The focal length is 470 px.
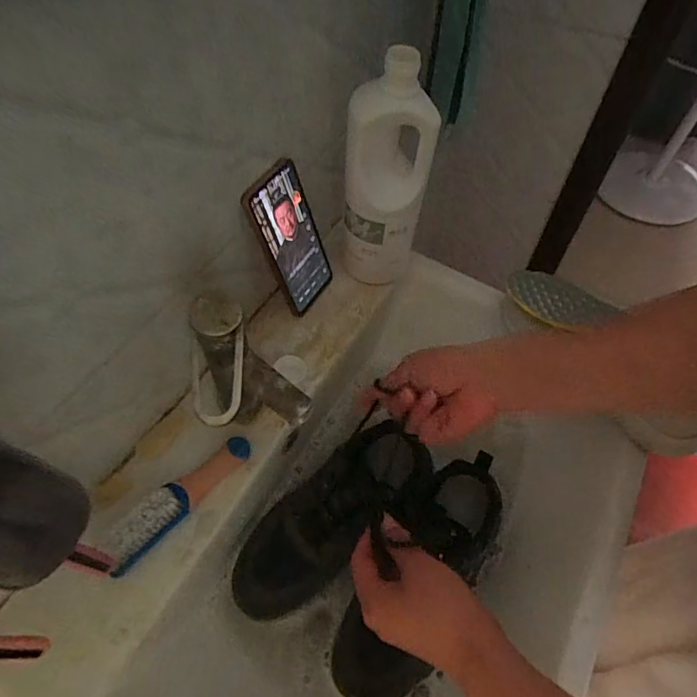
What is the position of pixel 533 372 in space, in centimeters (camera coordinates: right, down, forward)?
(14.8, 1.9, 37.9)

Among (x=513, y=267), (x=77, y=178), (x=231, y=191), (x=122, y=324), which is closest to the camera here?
(x=77, y=178)

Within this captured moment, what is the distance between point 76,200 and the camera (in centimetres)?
31.3

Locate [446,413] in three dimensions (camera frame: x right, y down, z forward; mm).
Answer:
(86, 57, 415)

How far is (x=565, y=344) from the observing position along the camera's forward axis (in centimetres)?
36.7

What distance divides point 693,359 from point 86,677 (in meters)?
0.527

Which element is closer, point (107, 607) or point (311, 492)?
point (107, 607)

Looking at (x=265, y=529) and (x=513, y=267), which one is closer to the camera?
(x=265, y=529)

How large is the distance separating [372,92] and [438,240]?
836mm

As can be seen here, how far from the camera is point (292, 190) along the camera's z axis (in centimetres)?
50.9

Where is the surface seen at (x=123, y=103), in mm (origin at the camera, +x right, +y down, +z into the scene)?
(-146, -159, 307)

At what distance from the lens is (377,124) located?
0.450 meters

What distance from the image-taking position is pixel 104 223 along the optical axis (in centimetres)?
33.6

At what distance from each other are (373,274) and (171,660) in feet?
1.522

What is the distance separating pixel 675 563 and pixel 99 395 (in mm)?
614

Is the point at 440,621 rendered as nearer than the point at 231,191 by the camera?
Yes

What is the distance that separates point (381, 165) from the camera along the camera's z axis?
1.598 feet

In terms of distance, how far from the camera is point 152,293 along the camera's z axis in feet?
1.368

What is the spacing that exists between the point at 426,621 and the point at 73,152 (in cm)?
39.4

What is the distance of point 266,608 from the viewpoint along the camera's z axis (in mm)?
480

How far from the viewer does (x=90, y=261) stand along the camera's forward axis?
339 mm

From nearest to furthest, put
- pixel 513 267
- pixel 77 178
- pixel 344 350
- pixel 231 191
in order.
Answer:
pixel 77 178 < pixel 231 191 < pixel 344 350 < pixel 513 267

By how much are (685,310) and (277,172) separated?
37.6cm
